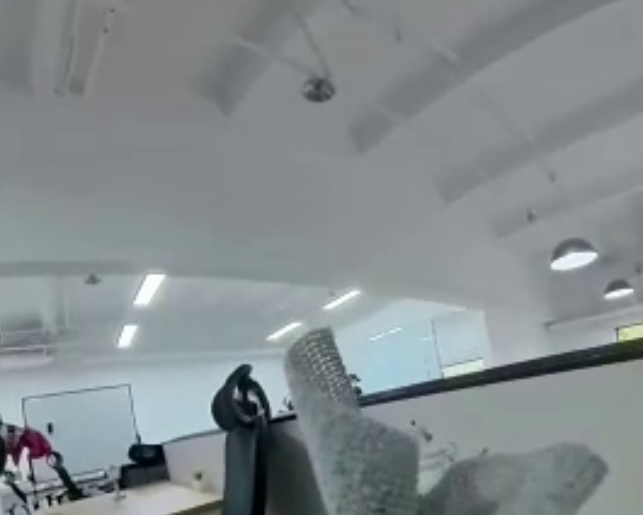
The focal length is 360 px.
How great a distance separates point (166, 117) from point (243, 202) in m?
0.900

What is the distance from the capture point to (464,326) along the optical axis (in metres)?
5.088

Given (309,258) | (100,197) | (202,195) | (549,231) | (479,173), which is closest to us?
(100,197)

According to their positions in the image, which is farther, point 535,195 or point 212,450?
point 535,195

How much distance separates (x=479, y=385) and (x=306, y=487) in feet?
1.884

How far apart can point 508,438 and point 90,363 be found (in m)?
6.385

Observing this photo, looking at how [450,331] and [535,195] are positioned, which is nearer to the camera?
[535,195]

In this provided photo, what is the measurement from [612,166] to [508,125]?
153.9cm

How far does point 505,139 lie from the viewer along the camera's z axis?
3827 millimetres

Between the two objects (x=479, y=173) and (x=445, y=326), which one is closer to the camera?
(x=479, y=173)

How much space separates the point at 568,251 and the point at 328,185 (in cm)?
245.6

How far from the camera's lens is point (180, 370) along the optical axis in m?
6.027

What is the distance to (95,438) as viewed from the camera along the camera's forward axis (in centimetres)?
318.9

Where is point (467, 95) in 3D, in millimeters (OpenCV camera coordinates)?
(1260, -1577, 3381)

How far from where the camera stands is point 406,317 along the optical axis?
584.3 centimetres

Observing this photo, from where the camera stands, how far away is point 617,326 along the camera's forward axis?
503.0 centimetres

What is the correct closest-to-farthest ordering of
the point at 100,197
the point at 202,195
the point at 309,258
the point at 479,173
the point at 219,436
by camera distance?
the point at 219,436, the point at 100,197, the point at 202,195, the point at 309,258, the point at 479,173

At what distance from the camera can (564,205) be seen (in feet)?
14.743

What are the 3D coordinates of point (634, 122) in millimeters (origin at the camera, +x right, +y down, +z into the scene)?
(3066, -1710, 3158)

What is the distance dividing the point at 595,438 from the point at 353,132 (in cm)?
366.0

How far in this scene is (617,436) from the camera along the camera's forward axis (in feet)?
1.073

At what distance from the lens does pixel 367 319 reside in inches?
250.63

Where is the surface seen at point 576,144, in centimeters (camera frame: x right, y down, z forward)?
(265.0, -144.6, 360.6)
